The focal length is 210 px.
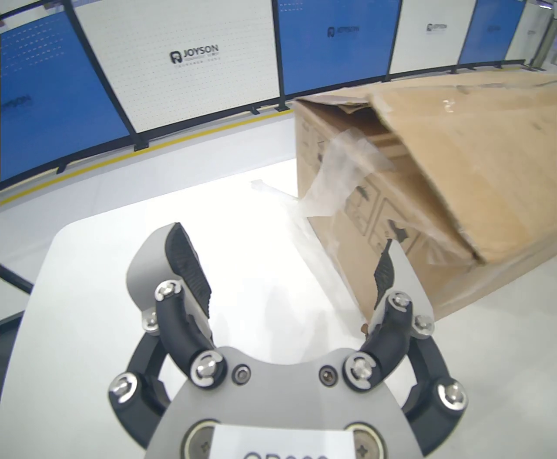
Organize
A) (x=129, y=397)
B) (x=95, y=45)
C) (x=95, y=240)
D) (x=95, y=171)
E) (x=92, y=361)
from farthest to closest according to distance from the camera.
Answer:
(x=95, y=171)
(x=95, y=45)
(x=95, y=240)
(x=92, y=361)
(x=129, y=397)

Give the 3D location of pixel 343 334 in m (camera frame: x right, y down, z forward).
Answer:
(0.063, 0.112, 0.219)

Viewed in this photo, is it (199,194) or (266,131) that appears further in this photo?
(266,131)

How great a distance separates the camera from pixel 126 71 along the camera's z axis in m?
1.502

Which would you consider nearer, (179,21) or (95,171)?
(179,21)

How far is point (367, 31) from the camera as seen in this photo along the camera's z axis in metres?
2.055

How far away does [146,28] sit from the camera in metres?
1.391

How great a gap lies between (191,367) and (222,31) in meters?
2.322

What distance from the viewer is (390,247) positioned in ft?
0.351

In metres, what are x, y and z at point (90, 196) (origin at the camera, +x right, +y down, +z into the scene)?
(-1.439, -0.246, 1.466)

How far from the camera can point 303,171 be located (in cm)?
24.5

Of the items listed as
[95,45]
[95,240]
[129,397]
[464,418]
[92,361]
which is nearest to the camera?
[129,397]

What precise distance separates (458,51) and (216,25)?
332.2 centimetres

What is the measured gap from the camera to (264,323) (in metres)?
0.233

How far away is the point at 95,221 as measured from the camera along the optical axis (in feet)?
1.197

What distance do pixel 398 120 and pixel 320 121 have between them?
0.217 ft

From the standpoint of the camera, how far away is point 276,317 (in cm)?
23.7

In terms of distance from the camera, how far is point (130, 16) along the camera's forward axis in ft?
4.274

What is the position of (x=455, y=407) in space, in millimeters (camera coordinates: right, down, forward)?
(58, 60, 63)

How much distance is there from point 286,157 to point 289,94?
1101mm

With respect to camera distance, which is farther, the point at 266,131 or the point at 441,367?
the point at 266,131

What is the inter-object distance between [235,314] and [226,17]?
2.269 m

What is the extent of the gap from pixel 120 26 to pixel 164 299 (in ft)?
7.276
